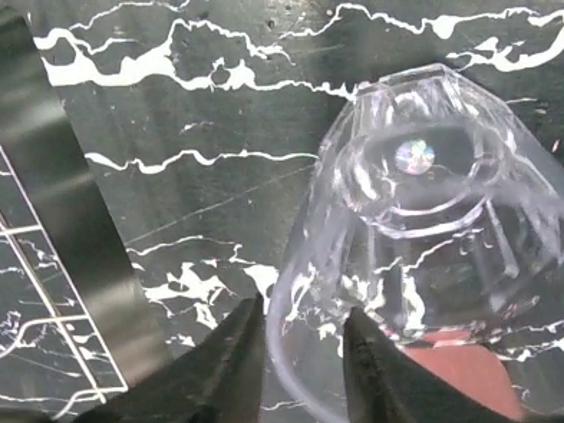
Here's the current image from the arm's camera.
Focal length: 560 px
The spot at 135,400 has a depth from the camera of 8.0 cm.
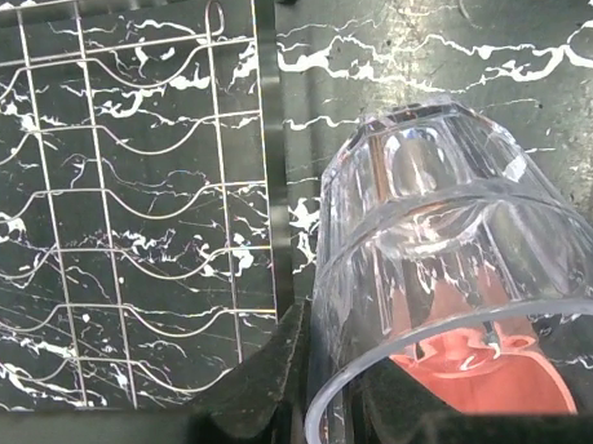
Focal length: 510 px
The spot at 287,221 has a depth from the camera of 33.8 cm.
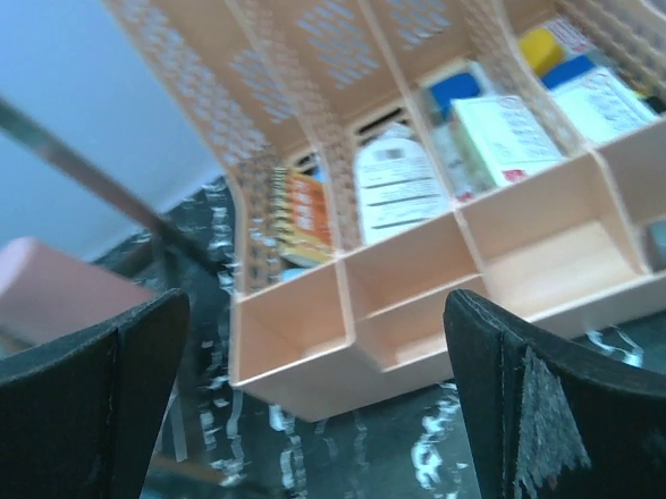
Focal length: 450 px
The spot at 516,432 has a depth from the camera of 9.4 cm.
